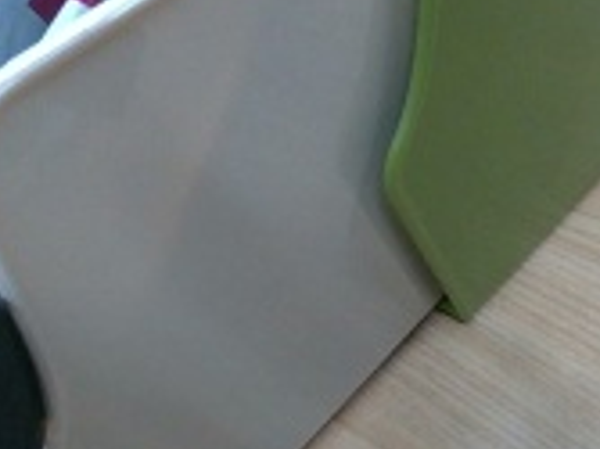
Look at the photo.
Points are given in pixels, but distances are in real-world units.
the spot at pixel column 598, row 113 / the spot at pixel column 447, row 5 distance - 8.8 cm.
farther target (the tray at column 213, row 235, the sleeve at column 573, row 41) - The sleeve.
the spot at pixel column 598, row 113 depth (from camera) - 19.0 cm.
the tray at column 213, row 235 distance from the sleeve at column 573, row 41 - 9.8 cm.
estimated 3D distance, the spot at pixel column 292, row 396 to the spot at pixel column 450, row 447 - 3.9 cm.
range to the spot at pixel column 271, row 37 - 8.8 cm.
